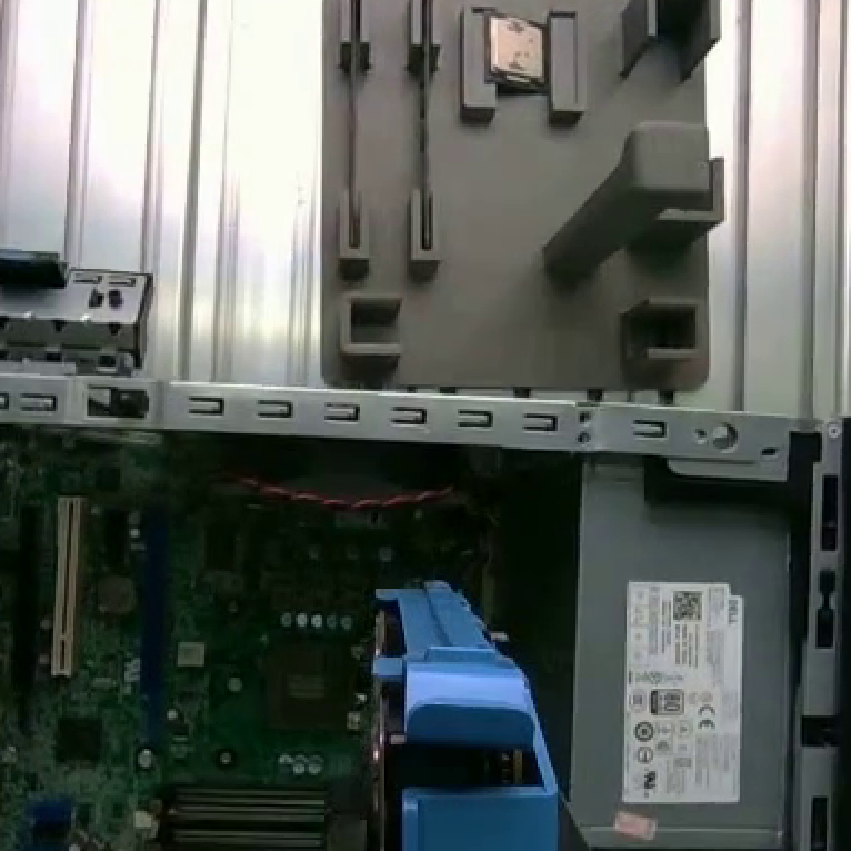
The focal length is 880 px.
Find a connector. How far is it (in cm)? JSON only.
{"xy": [72, 507], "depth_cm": 42.1}
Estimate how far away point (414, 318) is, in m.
0.459
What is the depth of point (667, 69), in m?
0.475
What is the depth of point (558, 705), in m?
0.325
